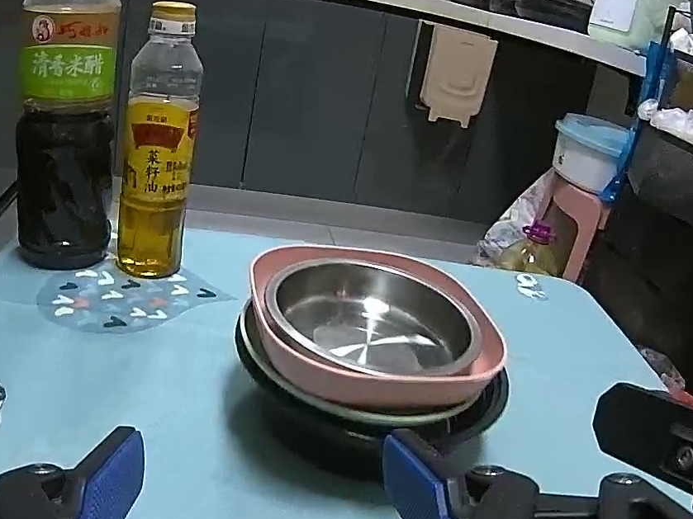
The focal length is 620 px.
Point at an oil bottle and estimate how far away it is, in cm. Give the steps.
Pixel: (157, 149)
Edges: (122, 135), (195, 143)
Size in pixels = √((195 − 122)² + (143 − 135)²) = 73 px
Physical size ≈ 5.5 cm
Distance = focal length × physical size ÷ size in pixels = 620 × 5.5 ÷ 73 = 46.7 cm
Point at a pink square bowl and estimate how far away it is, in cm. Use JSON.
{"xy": [483, 364], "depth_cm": 31.2}
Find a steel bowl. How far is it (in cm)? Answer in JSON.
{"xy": [372, 318], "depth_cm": 37.9}
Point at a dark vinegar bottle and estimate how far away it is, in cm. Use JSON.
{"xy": [66, 116], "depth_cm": 42.8}
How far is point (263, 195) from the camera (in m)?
1.87
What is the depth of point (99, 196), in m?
0.48
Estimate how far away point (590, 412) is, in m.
0.42
